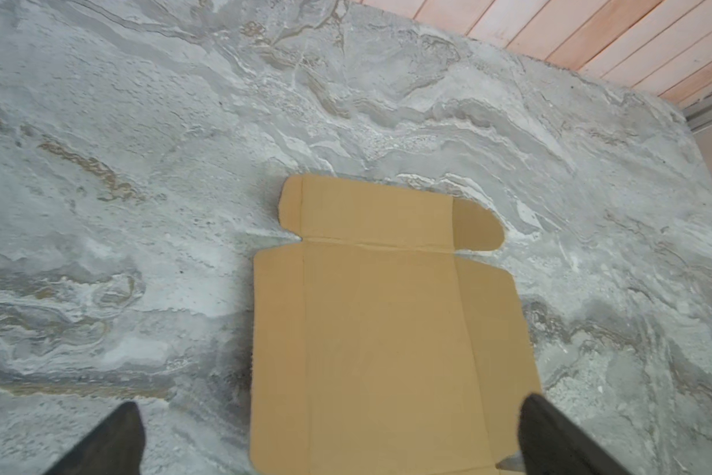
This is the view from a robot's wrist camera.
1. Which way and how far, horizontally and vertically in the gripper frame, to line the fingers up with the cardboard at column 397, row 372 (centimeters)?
right 4.8 and down 15.0
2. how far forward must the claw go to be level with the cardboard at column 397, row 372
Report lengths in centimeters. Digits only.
13.6
